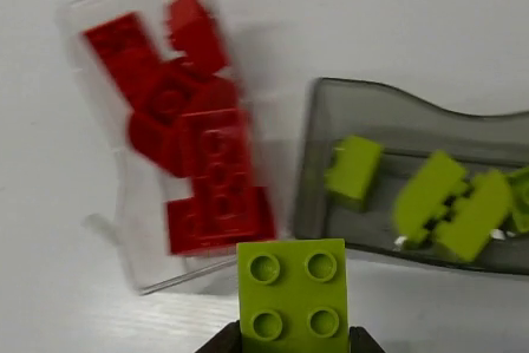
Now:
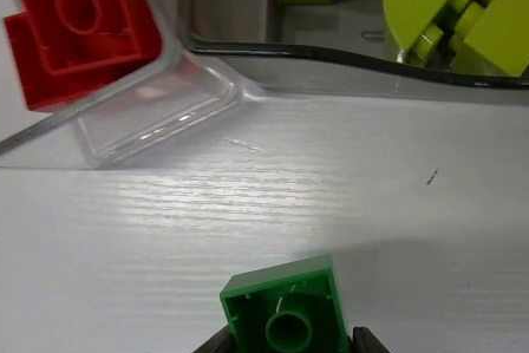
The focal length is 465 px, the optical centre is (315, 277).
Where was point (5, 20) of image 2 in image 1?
[167, 203]
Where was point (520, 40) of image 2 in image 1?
[469, 243]
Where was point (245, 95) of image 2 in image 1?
hidden
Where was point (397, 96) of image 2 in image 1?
[398, 264]
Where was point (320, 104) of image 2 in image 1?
[350, 265]
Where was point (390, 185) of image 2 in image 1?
[393, 319]
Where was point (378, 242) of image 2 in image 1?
out of view
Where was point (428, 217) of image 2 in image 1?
[417, 341]
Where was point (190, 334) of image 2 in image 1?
out of view
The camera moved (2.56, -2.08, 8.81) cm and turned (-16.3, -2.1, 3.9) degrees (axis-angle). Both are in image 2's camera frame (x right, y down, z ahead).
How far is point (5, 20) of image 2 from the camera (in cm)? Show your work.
Same point in image 1: (167, 203)
Lens distortion: small
Without the rotation = (167, 203) rotated by (16.3, 2.1, -3.9) degrees = (164, 70)
Shift in x = 164 - 5 = 159 px
Pixels from centre = 164 - 315 = -151 px
Depth = (focal length * move right - pixels from centre * move ahead) / shift = (465 * 2.56 - (-151) * 8.81) / 159 = (1190.4 - (-1330.31)) / 159 = 2520.71 / 159 = 15.9 cm
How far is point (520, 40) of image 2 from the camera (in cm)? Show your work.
Same point in image 1: (469, 243)
Lens distortion: small
Without the rotation = (469, 243) rotated by (16.3, 2.1, -3.9) degrees = (492, 90)
Shift in y = 90 - 40 = 50 px
Pixels from centre = 90 - 277 = -187 px
Depth = (focal length * move down - pixels from centre * move ahead) / shift = (465 * (-2.08) - (-187) * 8.81) / 50 = (-967.2 - (-1647.47)) / 50 = 680.27 / 50 = 13.6 cm
